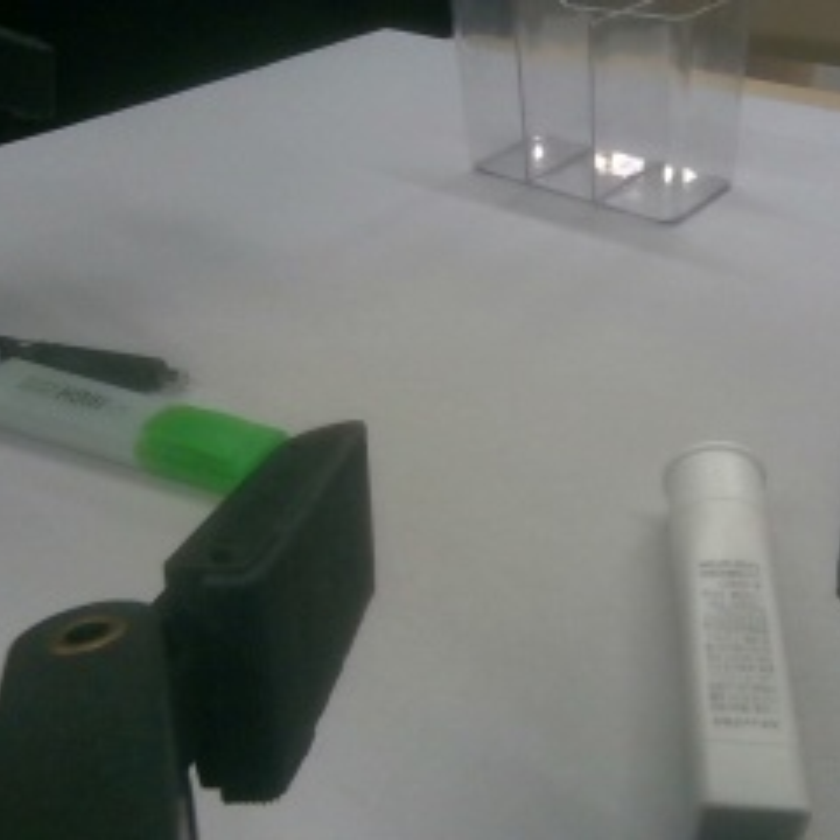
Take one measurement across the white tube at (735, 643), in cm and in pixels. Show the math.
Actual size: about 1.9 cm
Endpoints: (687, 648), (781, 639)
Apparent size = sqrt((781 - 687)^2 + (648 - 639)^2) = 94 px
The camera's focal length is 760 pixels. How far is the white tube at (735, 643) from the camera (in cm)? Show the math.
Distance = focal length * actual size / apparent size = 760 * 1.9 / 94 = 15.4 cm
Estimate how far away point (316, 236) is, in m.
0.353
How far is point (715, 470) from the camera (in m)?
0.188
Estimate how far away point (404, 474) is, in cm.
22.9
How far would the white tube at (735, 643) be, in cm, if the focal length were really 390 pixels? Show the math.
Distance = focal length * actual size / apparent size = 390 * 1.9 / 94 = 7.9 cm
